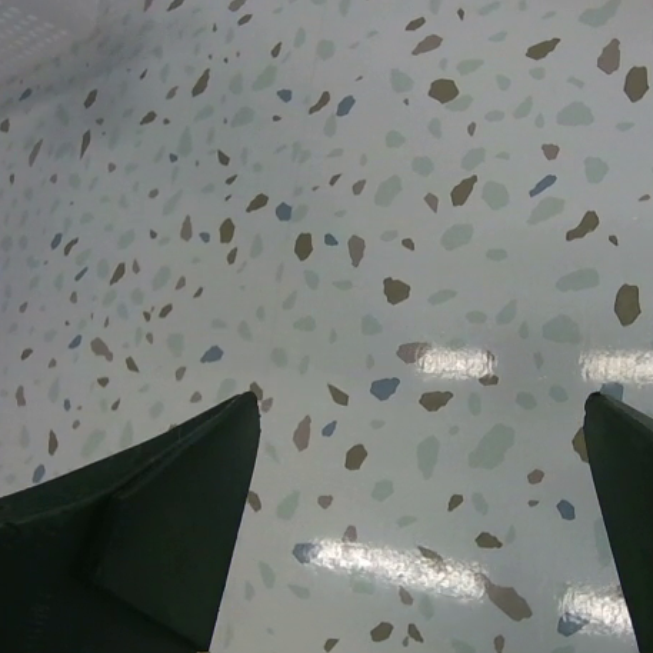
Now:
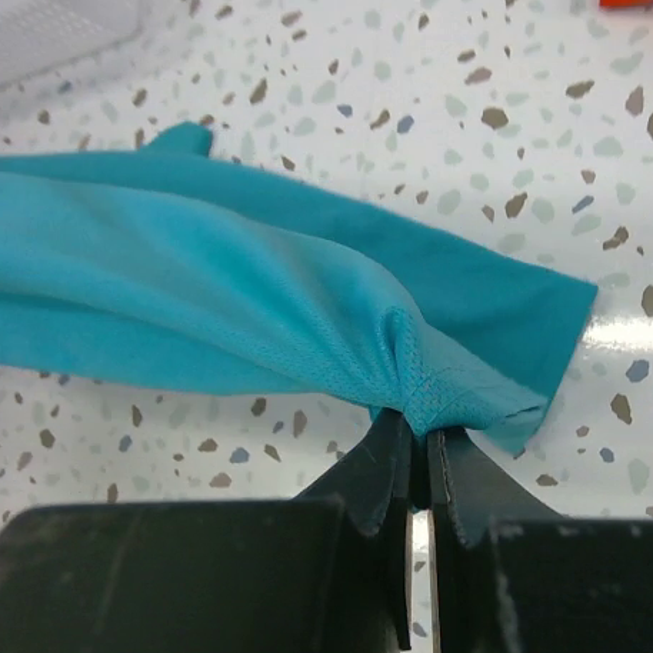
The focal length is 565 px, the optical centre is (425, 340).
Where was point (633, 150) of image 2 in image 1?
[606, 116]
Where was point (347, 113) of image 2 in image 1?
[287, 99]
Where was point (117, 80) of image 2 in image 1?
[73, 83]
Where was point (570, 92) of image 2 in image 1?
[532, 53]
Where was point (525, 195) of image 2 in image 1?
[474, 178]
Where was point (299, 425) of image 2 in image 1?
hidden
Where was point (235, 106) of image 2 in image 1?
[177, 100]
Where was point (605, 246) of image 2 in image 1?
[569, 236]
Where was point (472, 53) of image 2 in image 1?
[421, 20]
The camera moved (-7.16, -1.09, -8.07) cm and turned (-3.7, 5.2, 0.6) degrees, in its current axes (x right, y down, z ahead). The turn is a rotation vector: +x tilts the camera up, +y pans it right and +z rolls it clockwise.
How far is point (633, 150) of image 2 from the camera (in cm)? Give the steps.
In image 1: (606, 116)
Lens distortion: small
Corrected for the turn = (606, 116) rotated by (3.7, -5.2, -0.6) degrees = (553, 77)
Disparity in x = 553 - 633 = -80 px
Pixels from centre = 553 - 425 = 128 px
Depth = (focal length * move right - pixels from centre * move ahead) / disparity = (565 * (-7.16) - 128 * (-8.07)) / (-80) = (-4045.4 - (-1032.96)) / (-80) = -3012.44 / (-80) = 37.7 cm
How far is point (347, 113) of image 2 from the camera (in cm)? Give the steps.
In image 1: (287, 99)
Lens distortion: small
Corrected for the turn = (287, 99) rotated by (3.7, -5.2, -0.6) degrees = (223, 49)
Disparity in x = 223 - 347 = -124 px
Pixels from centre = 223 - 425 = -202 px
Depth = (focal length * move right - pixels from centre * move ahead) / disparity = (565 * (-7.16) - (-202) * (-8.07)) / (-124) = (-4045.4 - 1630.14) / (-124) = -5675.54 / (-124) = 45.8 cm
